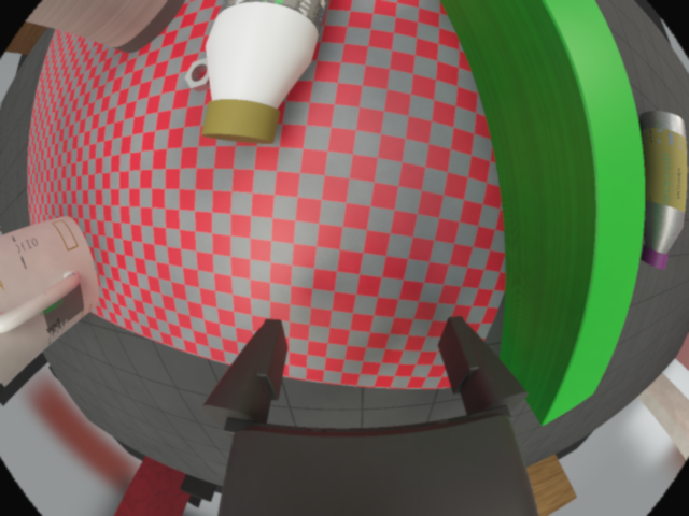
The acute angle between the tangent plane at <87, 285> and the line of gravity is 2 degrees.
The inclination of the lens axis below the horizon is 71 degrees.
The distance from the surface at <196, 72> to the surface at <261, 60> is 6.4cm.
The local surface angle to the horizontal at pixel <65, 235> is 88 degrees.
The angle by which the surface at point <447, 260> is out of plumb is 90 degrees.
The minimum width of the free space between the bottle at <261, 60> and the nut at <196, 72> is 1.1cm.
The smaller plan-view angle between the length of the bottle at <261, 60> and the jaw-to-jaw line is 79 degrees.
